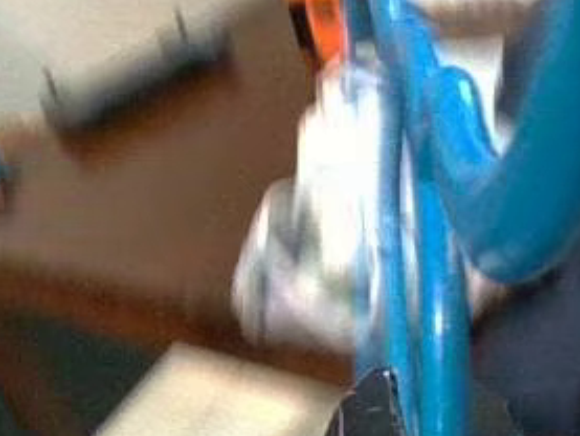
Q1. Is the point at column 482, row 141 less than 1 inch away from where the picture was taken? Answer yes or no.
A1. no

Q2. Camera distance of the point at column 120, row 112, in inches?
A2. 32.0 inches from the camera.

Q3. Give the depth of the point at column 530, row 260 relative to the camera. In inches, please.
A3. Looks like 2.4 inches.

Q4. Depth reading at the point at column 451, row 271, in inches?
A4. Maybe 3.0 inches.

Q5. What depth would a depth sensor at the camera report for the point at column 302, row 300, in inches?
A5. 15.2 inches, roughly.

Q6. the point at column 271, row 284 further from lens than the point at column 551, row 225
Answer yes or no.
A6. yes

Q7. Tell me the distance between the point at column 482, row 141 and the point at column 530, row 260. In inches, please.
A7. The distance is about 0.5 inches.

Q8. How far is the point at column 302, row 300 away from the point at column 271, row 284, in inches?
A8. It's about 0.7 inches.

